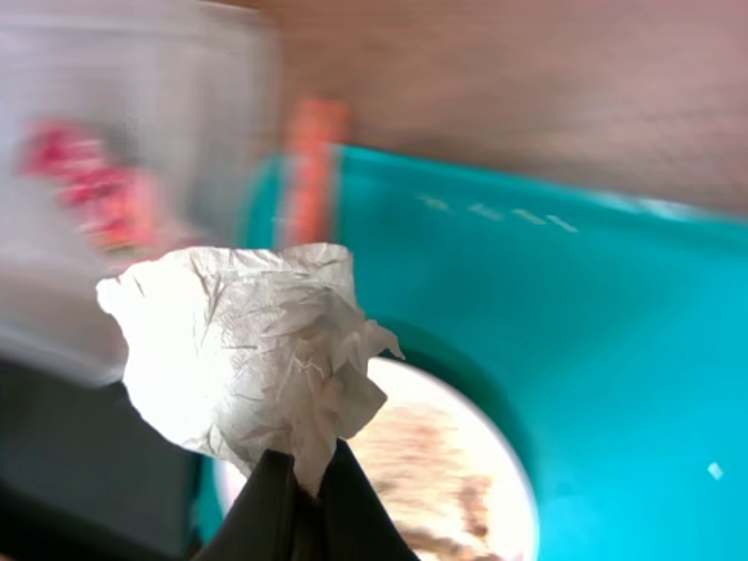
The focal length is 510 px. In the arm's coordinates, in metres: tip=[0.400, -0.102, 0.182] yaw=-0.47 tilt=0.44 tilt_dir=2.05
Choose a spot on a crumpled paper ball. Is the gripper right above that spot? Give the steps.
Crumpled paper ball: at (246, 359)
Where the gripper would land: (435, 279)
Offset right in the picture ≈ -0.009 m
Offset up in the picture ≈ 0.020 m (measured in the arm's xy plane; from this camera angle, the point appears below the landing spot)
Picture right, in the arm's axes = (cos(yaw), sin(yaw)) = (cos(-0.47), sin(-0.47)) = (0.892, -0.453)
Picture up, in the arm's axes = (-sin(yaw), cos(yaw)) = (0.453, 0.892)
Move = offset right × picture right + offset up × picture up = -0.009 × (0.892, -0.453) + 0.020 × (0.453, 0.892) = (0.001, 0.022) m
New position = tip + move = (0.400, -0.102) + (0.001, 0.022) = (0.401, -0.080) m
Distance to move = √(0.001² + 0.022²) = 0.022 m
Lined up (within 0.02 m)? 0.022 ≥ 0.02, so no
